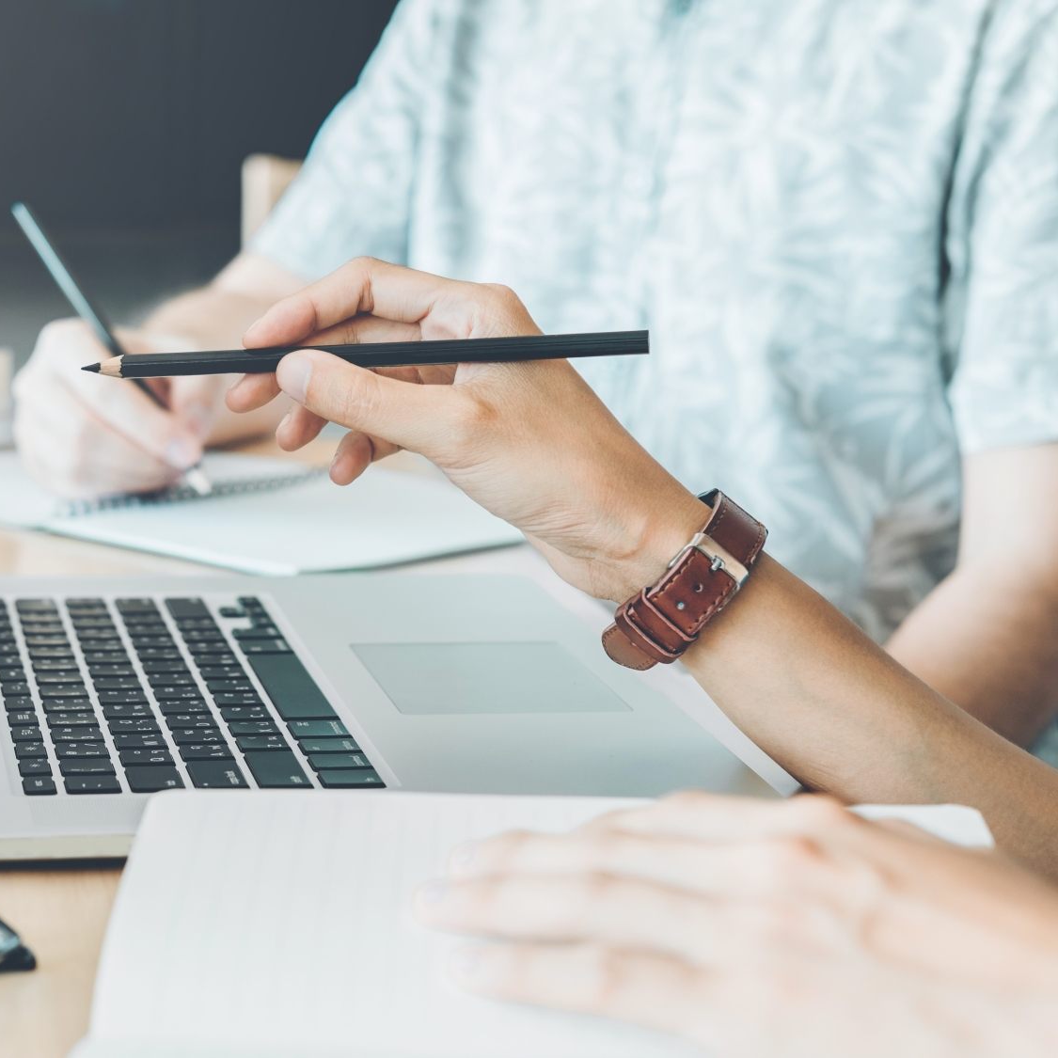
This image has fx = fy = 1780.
Is the black pencil at (378, 355) more distant from the camera than 40 in? Reply YES or NO. -> NO
Is the laptop keyboard more distant from the camera than 9.6 in? Reply YES or NO. -> YES
Is the open notebook at (337, 934) more distant from the camera than 7 in? Reply YES or NO. -> YES
